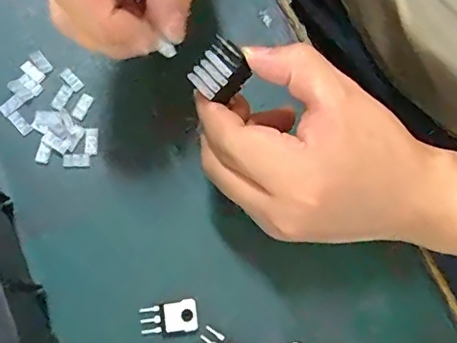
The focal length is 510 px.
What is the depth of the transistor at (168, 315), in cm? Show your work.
Edges: (139, 322), (198, 315)
Real span: about 3.2 cm
Span in the image = sqrt((198 - 139)^2 + (322 - 315)^2) = 59 px
Distance = focal length * real span / span in the image = 510 * 3.2 / 59 = 27.7 cm
